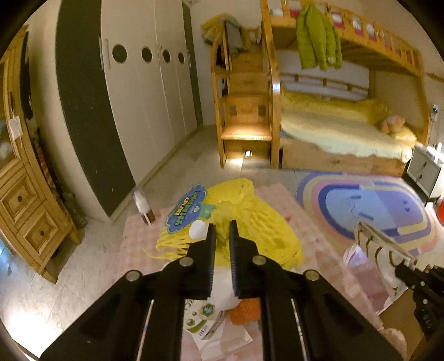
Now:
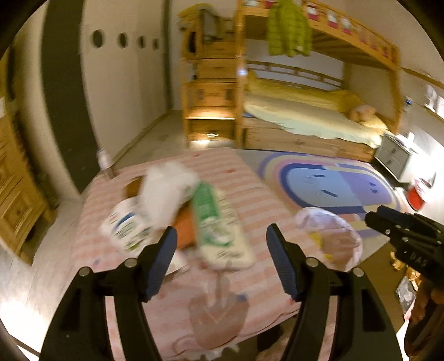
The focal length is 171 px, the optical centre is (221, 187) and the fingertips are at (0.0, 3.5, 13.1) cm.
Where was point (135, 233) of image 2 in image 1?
[194, 310]
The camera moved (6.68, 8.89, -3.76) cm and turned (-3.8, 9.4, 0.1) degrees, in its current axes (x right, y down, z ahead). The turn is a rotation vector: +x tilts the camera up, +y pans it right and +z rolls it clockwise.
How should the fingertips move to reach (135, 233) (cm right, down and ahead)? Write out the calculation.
Match in image 1: (194, 310)
Lens distortion: too large to triangulate
Depth ≈ 24.2 cm
Right of the camera ≈ -13.7 cm
Down from the camera ≈ 7.3 cm
Offset = (right, down, depth) - fingertips = (-13.7, 7.3, 24.2) - (0.0, 3.5, 13.1) = (-13.7, 3.8, 11.1) cm
Would closing now pinch that exact spot? no
